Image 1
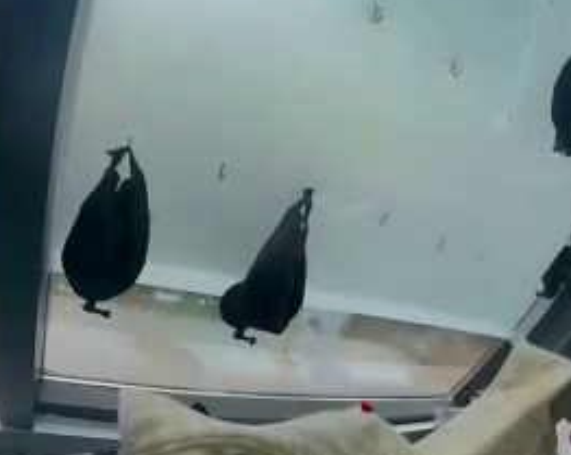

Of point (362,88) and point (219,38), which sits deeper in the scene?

point (362,88)

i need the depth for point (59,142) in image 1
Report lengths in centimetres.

33

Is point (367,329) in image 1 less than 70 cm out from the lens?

no

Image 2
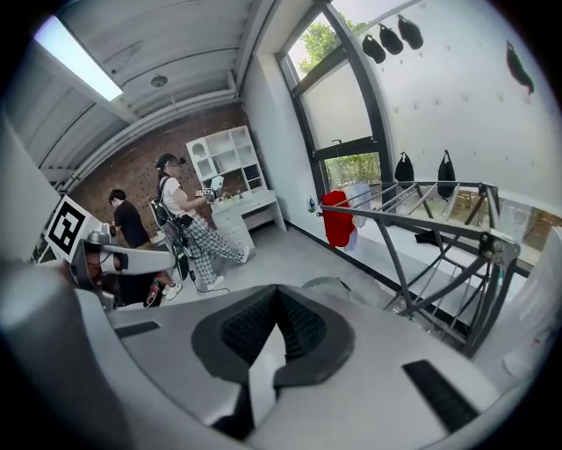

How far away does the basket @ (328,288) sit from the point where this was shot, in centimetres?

88

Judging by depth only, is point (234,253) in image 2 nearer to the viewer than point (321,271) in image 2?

no

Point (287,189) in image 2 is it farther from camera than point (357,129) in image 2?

yes

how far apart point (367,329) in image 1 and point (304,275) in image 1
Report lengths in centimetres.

41

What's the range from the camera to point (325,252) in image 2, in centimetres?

152

